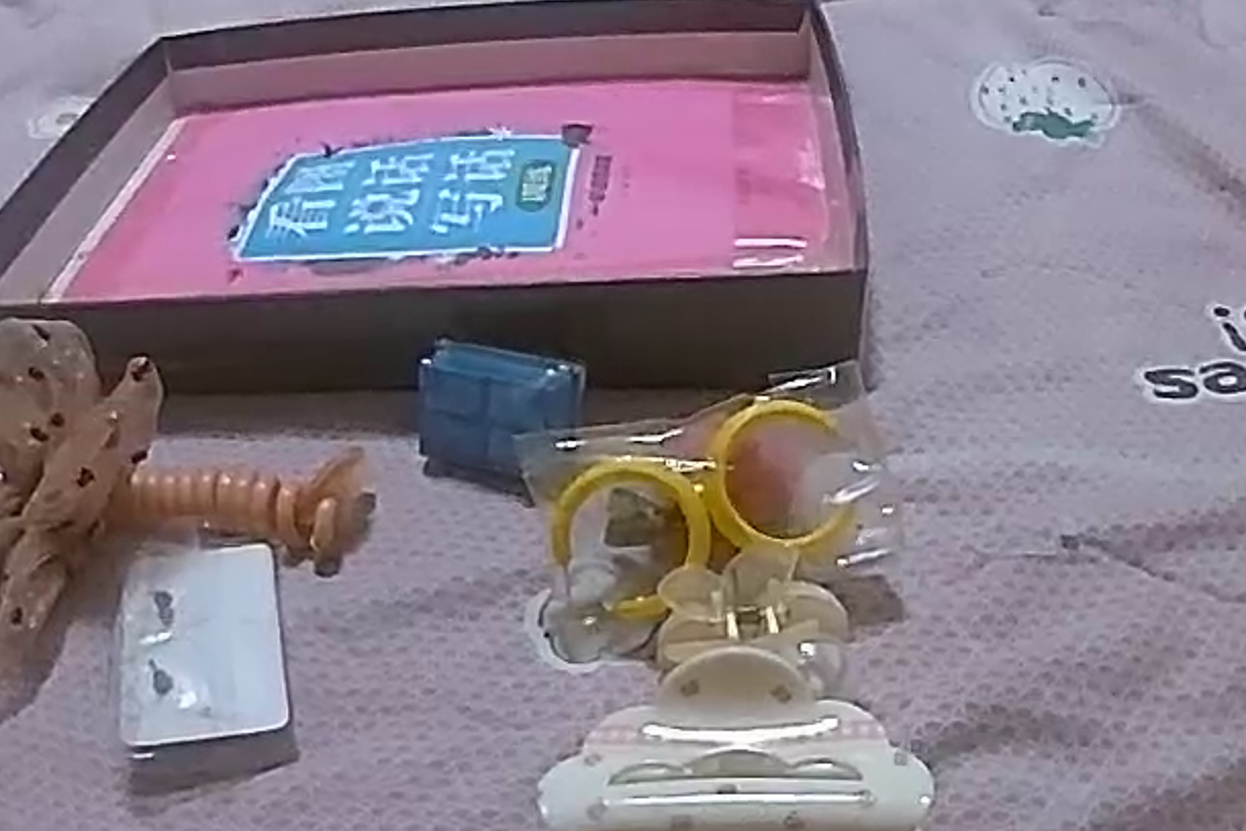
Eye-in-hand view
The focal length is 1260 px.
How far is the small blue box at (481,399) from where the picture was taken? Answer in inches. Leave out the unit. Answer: 13.4
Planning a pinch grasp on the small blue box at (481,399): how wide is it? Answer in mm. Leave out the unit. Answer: 43
